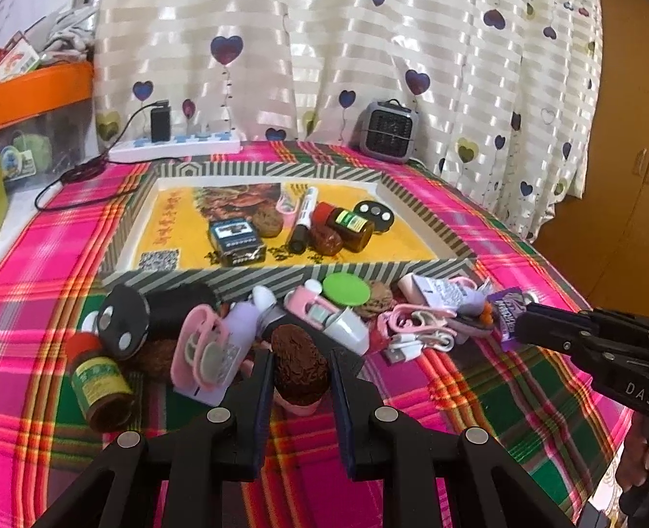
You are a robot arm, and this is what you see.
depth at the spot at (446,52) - 21.2 in.
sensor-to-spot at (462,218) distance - 17.3 in.
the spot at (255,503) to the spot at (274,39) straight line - 25.8 in.
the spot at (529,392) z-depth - 7.2 in.
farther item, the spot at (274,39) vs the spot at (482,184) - The spot at (482,184).
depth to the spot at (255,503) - 4.1 in.
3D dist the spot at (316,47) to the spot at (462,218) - 17.9 in.
